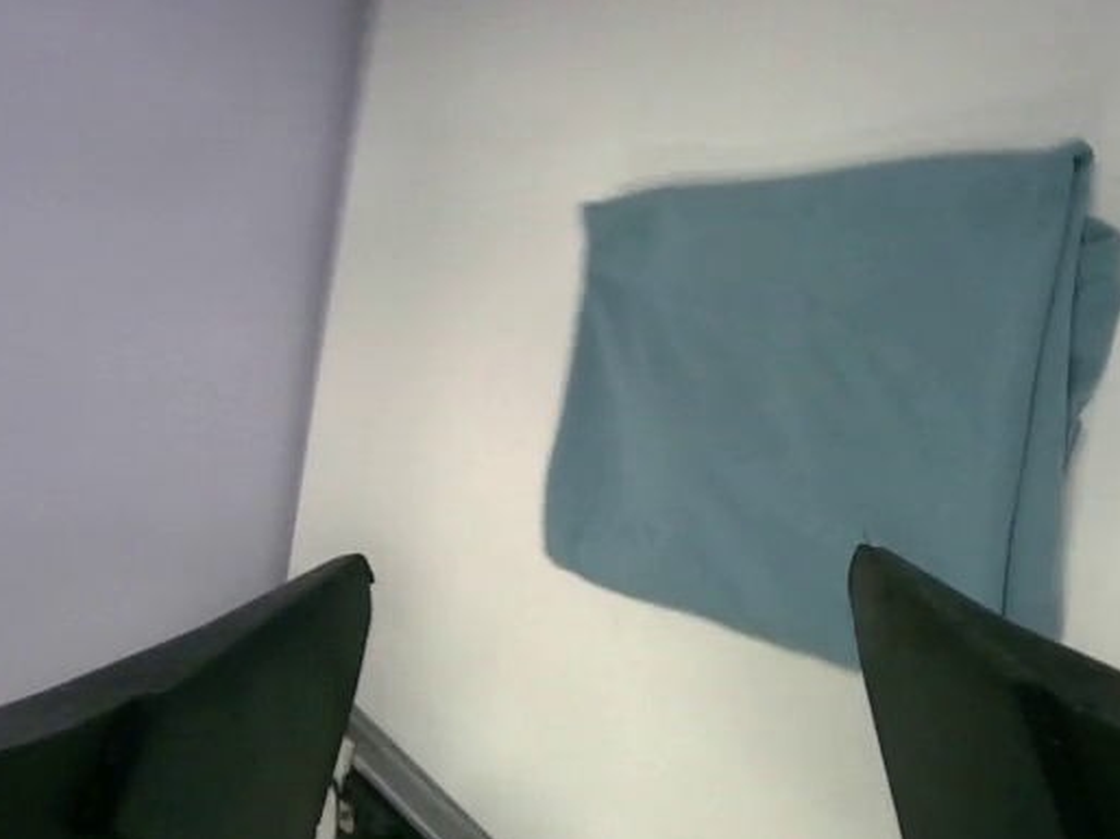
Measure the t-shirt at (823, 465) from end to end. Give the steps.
Actual span: about 22.6 cm
Edges: (797, 650), (866, 164)
Span in pixels = sqrt((866 - 797)^2 + (650 - 164)^2) = 491 px
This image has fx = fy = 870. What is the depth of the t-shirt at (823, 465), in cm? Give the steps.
Distance = focal length * actual span / span in pixels = 870 * 22.6 / 491 = 40.0 cm
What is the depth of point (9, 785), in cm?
6.5
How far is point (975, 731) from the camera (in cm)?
9.7
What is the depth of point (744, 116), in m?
0.435
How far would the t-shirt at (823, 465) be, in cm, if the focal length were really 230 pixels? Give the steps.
Distance = focal length * actual span / span in pixels = 230 * 22.6 / 491 = 10.6 cm
